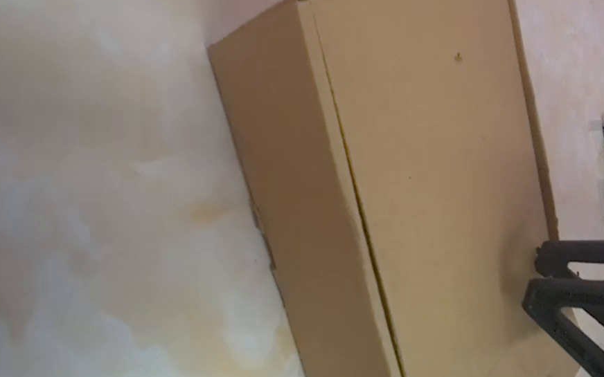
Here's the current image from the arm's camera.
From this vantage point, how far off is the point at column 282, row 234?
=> 172 millimetres.
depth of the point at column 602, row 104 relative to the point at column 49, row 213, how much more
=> 350 millimetres.
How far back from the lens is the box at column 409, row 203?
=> 160 millimetres.
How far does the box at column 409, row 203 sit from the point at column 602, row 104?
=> 460 millimetres.
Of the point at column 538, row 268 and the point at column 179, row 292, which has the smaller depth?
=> The point at column 179, row 292.
